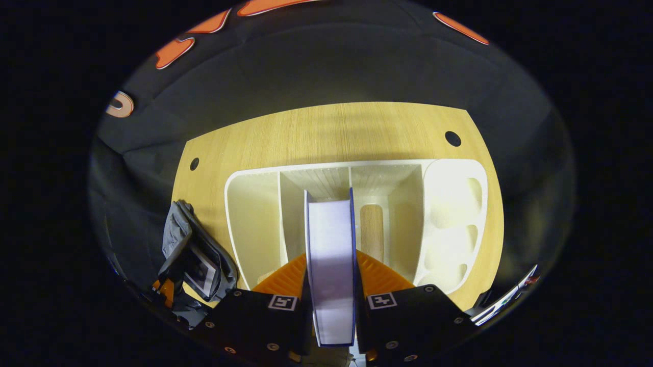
Question: From this vantage point, how far off is the bookshelf at 454,214? (Unit: inches)
Answer: 5.7 in

Question: From this vantage point, how far off is the book at 330,275? (Unit: inches)
Answer: 4.2 in

Question: From this vantage point, how far off is the point at 189,199? (Unit: inches)
Answer: 17.2 in

Question: From this vantage point, how far off is the point at 220,109? (Unit: inches)
Answer: 14.2 in

Question: From this vantage point, how far off is the point at 284,148? (Unit: inches)
Answer: 16.2 in

Question: From this vantage point, how far off is the point at 336,133? (Unit: inches)
Answer: 15.6 in

Question: Camera-to-point at 202,188 range? (Unit: inches)
Answer: 17.1 in

